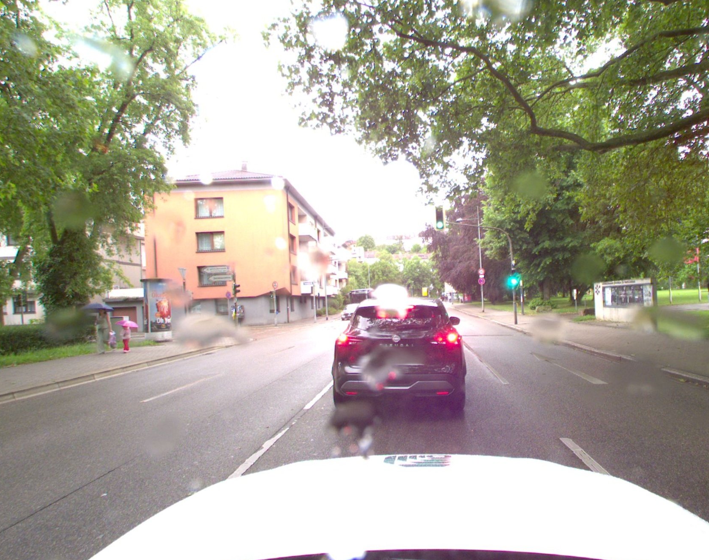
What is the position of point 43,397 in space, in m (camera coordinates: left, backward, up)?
(6.30, -9.39, -2.40)

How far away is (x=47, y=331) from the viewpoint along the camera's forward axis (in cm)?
1819

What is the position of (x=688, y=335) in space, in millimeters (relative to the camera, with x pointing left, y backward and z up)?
(-9803, -10825, -1599)

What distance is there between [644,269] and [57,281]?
40697 millimetres

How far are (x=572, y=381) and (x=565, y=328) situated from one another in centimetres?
1053

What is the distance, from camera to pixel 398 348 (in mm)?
5188

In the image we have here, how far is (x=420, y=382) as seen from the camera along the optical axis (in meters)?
5.07

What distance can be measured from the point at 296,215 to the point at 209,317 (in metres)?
12.0

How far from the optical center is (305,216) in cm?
4535

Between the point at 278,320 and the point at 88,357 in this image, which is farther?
the point at 278,320

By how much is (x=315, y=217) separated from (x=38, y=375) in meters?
39.7

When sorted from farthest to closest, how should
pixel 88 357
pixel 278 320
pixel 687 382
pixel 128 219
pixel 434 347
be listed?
1. pixel 278 320
2. pixel 128 219
3. pixel 88 357
4. pixel 687 382
5. pixel 434 347

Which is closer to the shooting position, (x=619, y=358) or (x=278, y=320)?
(x=619, y=358)

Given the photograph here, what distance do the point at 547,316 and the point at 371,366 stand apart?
77.8 feet

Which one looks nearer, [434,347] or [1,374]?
[434,347]

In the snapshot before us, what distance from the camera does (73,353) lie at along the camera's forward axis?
50.3 ft

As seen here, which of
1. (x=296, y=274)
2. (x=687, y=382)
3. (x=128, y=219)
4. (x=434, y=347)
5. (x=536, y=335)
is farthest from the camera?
(x=296, y=274)

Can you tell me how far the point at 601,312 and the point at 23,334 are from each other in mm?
24122

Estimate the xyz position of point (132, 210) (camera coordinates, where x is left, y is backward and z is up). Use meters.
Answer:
(8.54, -17.77, 2.66)

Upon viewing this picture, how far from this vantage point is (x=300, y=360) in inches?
458

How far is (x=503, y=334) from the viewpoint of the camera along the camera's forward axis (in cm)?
1672

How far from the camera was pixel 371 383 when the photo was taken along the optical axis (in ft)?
16.9

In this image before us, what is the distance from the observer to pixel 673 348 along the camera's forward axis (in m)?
9.05
